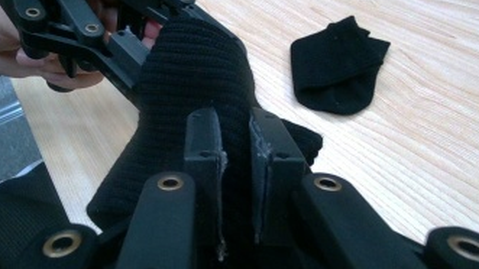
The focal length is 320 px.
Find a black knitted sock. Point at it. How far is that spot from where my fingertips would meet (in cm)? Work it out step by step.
Where the fingertips would meet: pixel (224, 139), depth ≈ 11.2 cm
Black knitted sock: pixel (336, 55), depth ≈ 29.0 cm
Forward = object depth - fingertip depth = 29.0 - 11.2 = 17.8 cm
Right of the fingertips ≈ 11.8 cm
Down from the fingertips ≈ -6.7 cm
Total distance = sqrt(forward^2 + right^2 + down^2) = sqrt(17.8^2 + 11.8^2 + (-6.7)^2) = 22.4 cm
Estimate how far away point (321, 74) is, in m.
0.286
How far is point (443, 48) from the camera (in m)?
0.321
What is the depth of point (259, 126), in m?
0.092
